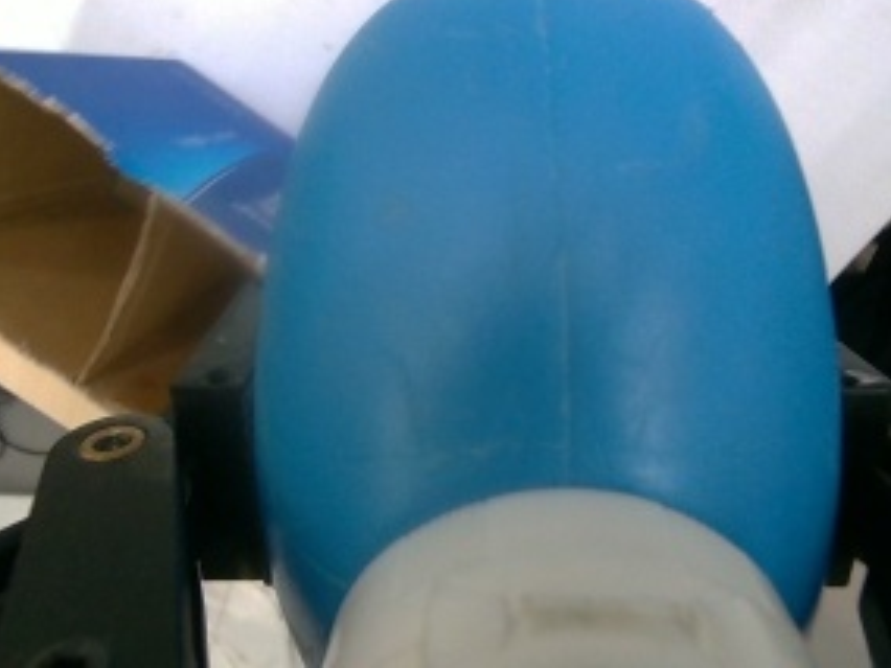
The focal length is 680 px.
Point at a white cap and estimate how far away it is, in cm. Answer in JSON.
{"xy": [556, 578], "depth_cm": 5.0}
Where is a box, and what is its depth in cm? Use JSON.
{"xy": [83, 205], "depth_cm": 39.3}
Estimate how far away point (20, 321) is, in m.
0.29
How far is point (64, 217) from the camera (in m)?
0.38
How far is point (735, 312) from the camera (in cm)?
6.5
